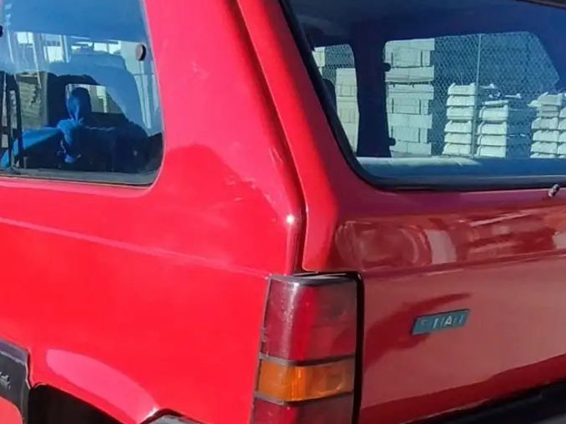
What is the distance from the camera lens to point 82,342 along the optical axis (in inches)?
78.3

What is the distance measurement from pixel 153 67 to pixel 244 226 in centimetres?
52

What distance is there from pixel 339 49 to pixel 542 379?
110cm

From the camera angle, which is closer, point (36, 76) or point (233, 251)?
point (233, 251)

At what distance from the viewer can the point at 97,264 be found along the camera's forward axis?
6.30 feet

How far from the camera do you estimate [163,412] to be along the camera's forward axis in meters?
1.75

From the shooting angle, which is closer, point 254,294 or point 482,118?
point 254,294

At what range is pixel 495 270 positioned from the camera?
171cm

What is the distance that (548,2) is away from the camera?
2.46 meters

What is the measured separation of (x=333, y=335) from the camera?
1487mm

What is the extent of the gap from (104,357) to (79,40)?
868 mm

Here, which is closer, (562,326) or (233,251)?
(233,251)

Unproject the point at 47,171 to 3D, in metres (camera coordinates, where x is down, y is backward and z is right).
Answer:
(-0.11, -2.21, -0.65)

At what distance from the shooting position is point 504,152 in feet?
7.13

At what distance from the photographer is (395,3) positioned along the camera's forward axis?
223 centimetres

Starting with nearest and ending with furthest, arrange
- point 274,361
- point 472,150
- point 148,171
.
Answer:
point 274,361
point 148,171
point 472,150

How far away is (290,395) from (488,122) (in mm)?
1277

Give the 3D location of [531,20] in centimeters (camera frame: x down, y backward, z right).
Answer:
(-60, -242, 78)

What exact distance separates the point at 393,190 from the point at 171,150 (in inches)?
20.2

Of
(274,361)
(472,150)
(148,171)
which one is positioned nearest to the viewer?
(274,361)

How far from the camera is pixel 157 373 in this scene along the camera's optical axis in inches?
68.9

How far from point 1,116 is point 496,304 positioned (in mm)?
1598

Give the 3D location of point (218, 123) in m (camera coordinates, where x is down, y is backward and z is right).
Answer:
(-0.18, -1.66, -0.13)
